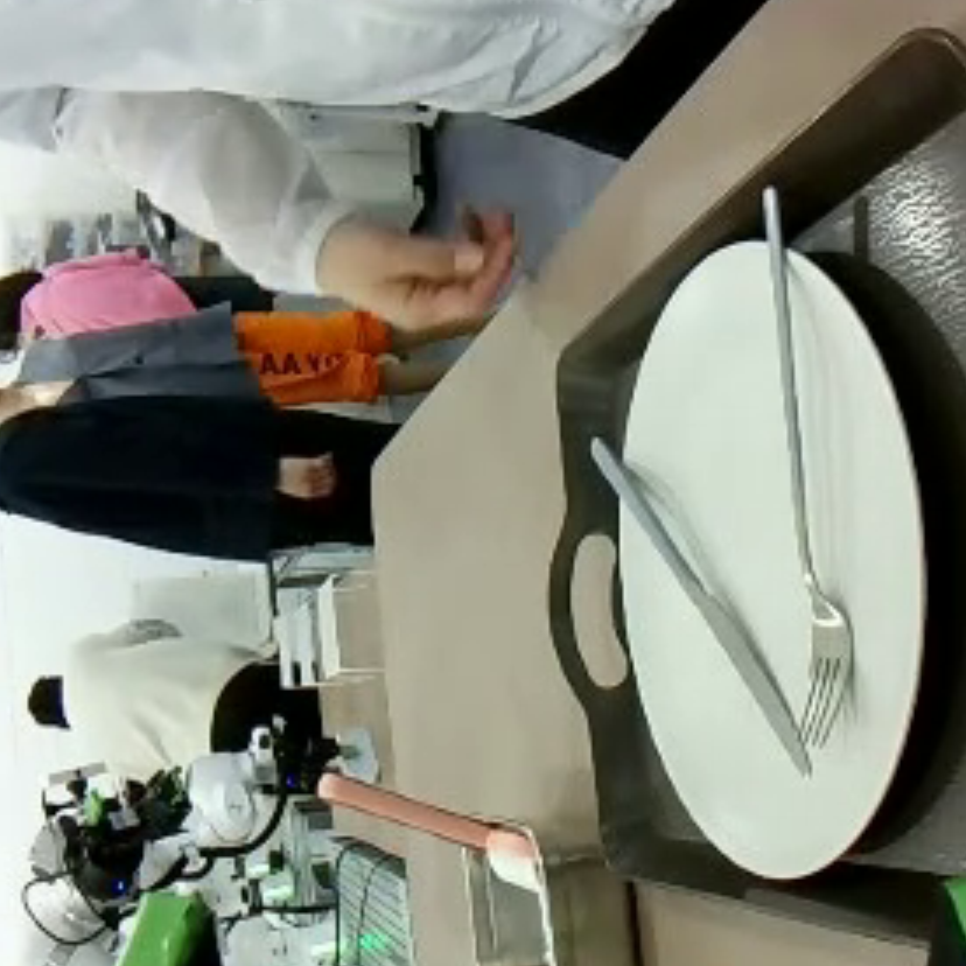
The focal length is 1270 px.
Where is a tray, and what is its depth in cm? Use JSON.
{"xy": [925, 232], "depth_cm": 41.8}
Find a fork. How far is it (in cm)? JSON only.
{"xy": [831, 631], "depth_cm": 46.8}
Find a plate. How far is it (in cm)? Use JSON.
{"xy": [708, 449], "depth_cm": 55.3}
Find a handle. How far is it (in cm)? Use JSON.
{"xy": [778, 250], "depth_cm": 46.2}
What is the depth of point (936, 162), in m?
0.41
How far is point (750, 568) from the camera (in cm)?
52.9
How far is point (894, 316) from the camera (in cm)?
43.9
